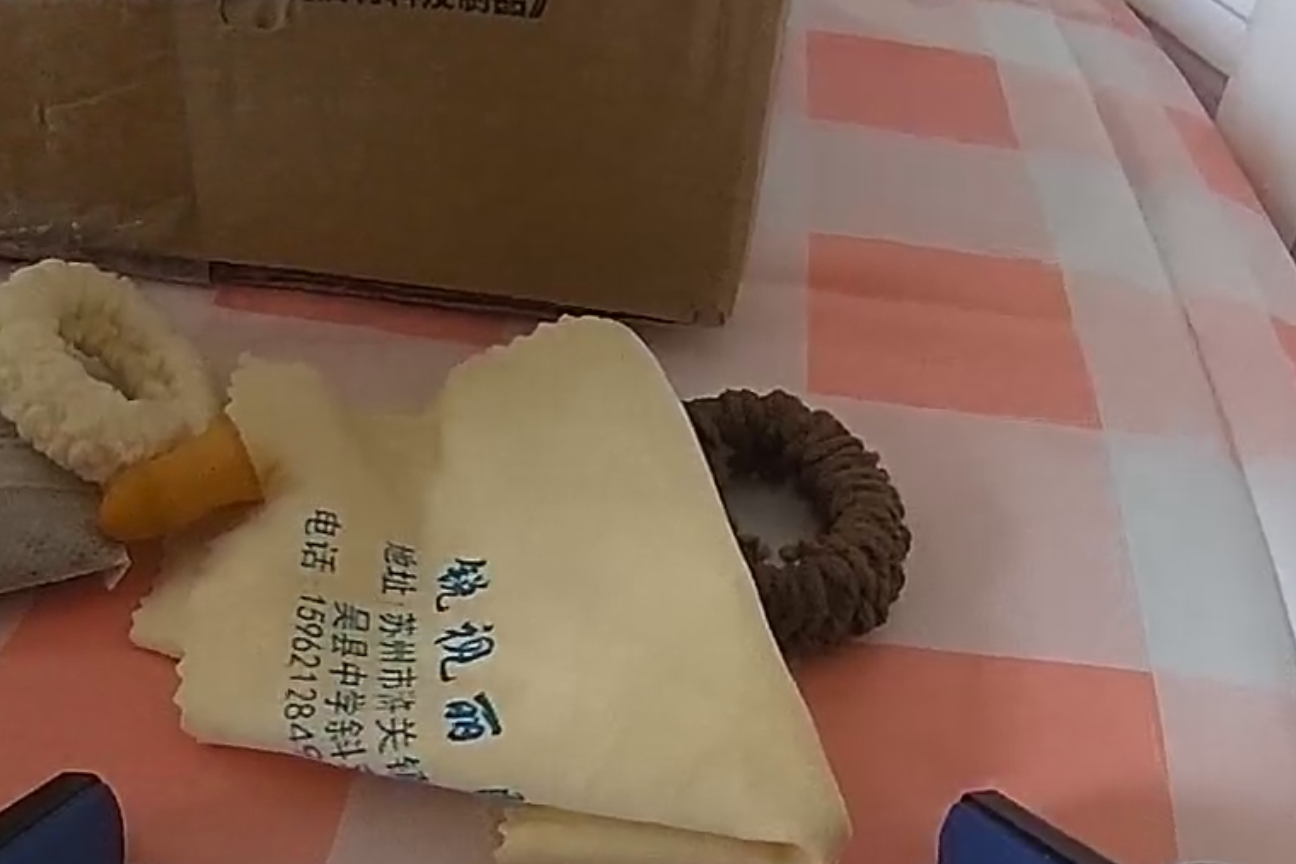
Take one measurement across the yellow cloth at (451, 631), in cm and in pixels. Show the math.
Actual size ~ 7.8 cm
Opposite edges: (172, 668), (759, 591)
Size in the image = sqrt((759 - 172)**2 + (668 - 591)**2) = 592 px
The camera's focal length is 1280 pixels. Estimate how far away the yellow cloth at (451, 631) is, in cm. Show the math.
Depth = focal length * actual size / size in the image = 1280 * 7.8 / 592 = 16.9 cm
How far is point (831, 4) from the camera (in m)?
0.359
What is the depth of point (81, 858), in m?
0.122
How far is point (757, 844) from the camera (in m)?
0.149
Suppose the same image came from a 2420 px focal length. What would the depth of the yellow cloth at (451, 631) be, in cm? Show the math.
Depth = focal length * actual size / size in the image = 2420 * 7.8 / 592 = 31.9 cm
